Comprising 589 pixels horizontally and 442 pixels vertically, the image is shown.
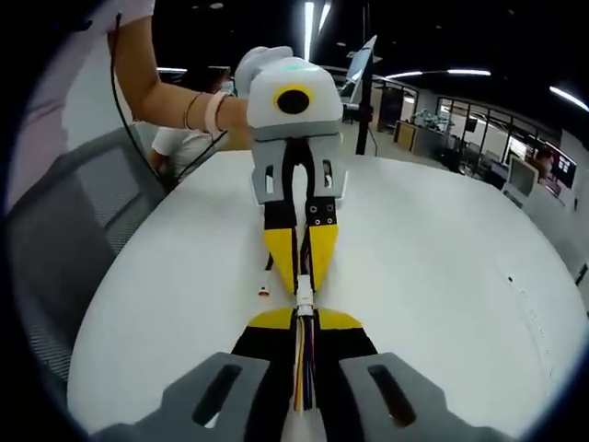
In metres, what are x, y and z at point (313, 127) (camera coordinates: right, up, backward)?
(0.010, 0.076, -0.142)

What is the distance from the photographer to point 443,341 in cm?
11.5

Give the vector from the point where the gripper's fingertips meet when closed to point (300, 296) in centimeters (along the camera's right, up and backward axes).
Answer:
(-1.1, 0.2, -0.1)

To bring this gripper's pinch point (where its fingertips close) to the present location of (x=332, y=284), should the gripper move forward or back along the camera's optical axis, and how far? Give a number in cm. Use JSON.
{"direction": "forward", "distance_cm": 4.9}

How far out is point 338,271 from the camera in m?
0.19

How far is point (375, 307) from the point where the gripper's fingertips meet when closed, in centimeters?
6.7

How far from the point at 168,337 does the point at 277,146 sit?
19.6 cm

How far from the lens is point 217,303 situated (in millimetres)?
151

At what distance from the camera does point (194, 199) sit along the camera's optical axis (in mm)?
298

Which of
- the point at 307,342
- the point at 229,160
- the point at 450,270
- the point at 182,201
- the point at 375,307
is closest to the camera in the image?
the point at 307,342

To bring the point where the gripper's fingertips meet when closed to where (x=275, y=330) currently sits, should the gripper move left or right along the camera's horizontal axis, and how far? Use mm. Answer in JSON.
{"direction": "left", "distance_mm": 23}

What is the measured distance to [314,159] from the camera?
6.02 inches

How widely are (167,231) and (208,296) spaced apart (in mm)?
137

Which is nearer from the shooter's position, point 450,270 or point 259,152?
point 259,152

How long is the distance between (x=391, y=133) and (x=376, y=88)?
1409 millimetres

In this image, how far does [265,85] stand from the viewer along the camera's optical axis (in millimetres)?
111

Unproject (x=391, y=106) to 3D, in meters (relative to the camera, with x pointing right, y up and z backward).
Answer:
(2.656, 3.366, -4.438)

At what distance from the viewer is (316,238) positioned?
0.454ft

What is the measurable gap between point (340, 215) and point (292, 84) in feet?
0.65

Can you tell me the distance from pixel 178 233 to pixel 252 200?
12.7 centimetres

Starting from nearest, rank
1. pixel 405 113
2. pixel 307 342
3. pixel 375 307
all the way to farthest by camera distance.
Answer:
pixel 307 342 < pixel 375 307 < pixel 405 113

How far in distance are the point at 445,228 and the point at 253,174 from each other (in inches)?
12.09

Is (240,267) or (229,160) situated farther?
(229,160)

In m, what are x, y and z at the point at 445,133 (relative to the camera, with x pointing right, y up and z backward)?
(3.625, 2.188, -3.419)

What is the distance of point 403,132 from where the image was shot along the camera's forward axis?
3.92m

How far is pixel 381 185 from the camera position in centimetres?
37.3

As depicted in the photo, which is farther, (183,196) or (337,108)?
(183,196)
